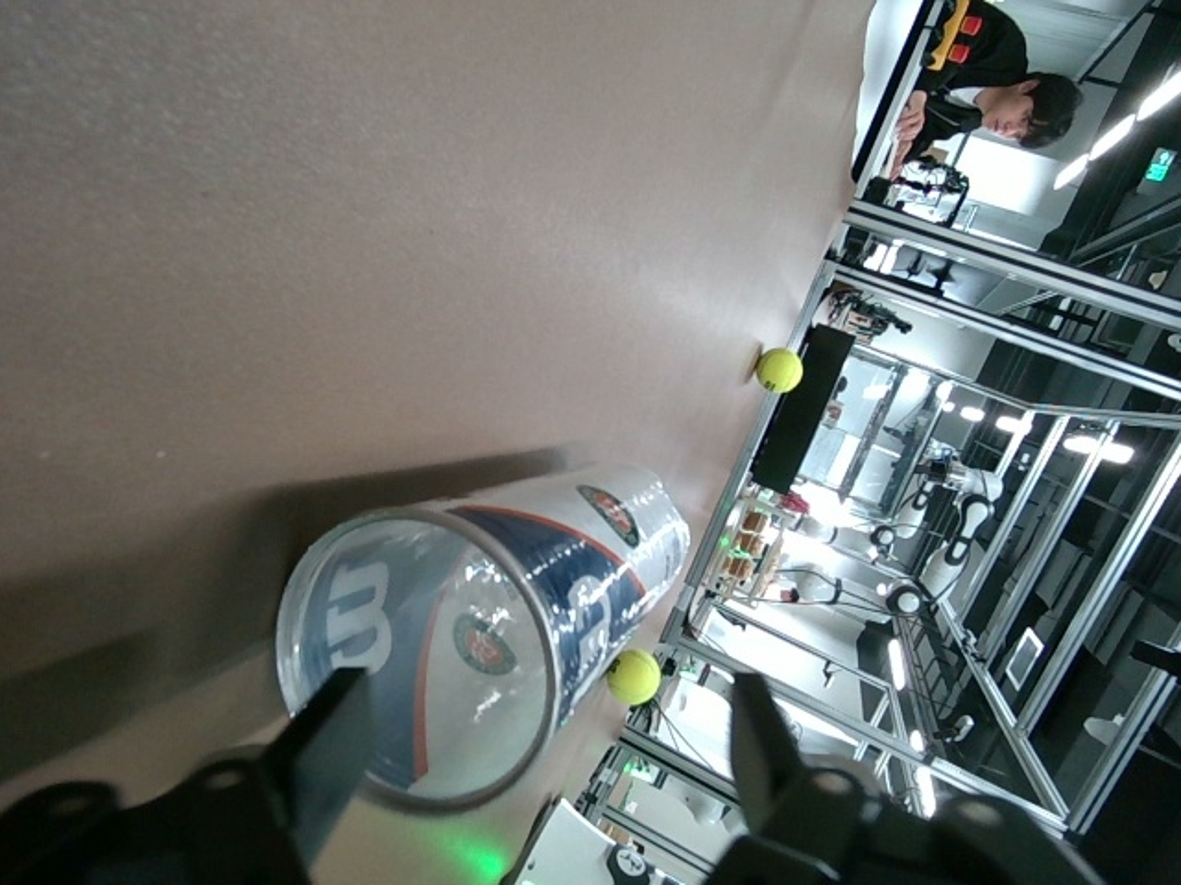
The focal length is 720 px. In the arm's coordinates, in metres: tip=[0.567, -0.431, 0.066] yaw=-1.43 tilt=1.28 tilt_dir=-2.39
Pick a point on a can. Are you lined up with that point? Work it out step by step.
Can: pixel (486, 607)
Spot straight below the gripper: (339, 606)
Gap right in the image ≈ 0.021 m
Gap up in the image ≈ -0.016 m
Image right, in the arm's axes = (cos(yaw), sin(yaw)) = (cos(-1.43), sin(-1.43)) = (0.140, -0.990)
Image up, in the arm's axes = (-sin(yaw), cos(yaw)) = (0.990, 0.140)
Move = gap right * image right + gap up * image up = 0.021 * (0.140, -0.990) + (-0.016) * (0.990, 0.140) = (-0.013, -0.023) m
Goal = tip + move = (0.567, -0.431) + (-0.013, -0.023) = (0.554, -0.454) m
Distance to move = sqrt((-0.013)^2 + (-0.023)^2) = 0.026 m
Lined up (within 0.02 m)? 0.026 >= 0.02, so no
